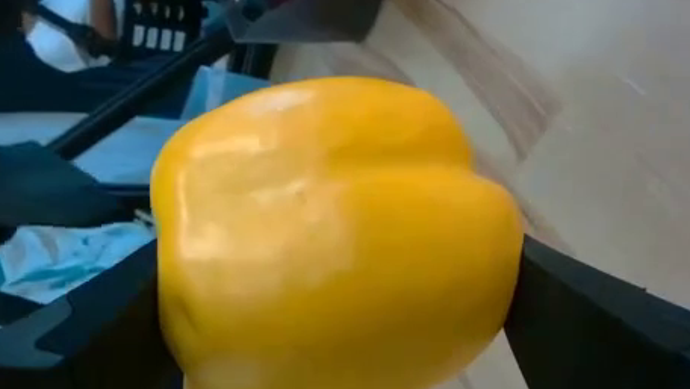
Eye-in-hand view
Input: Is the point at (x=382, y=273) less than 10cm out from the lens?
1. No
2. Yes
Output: 2. Yes
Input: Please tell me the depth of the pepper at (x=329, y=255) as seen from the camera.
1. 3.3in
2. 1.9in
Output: 1. 3.3in
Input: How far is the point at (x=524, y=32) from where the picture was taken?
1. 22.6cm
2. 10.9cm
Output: 1. 22.6cm
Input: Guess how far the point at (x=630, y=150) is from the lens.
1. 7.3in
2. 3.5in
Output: 1. 7.3in
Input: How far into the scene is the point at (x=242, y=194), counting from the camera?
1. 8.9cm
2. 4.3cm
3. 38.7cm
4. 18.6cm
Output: 1. 8.9cm
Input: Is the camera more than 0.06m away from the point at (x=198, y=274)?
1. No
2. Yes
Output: 2. Yes
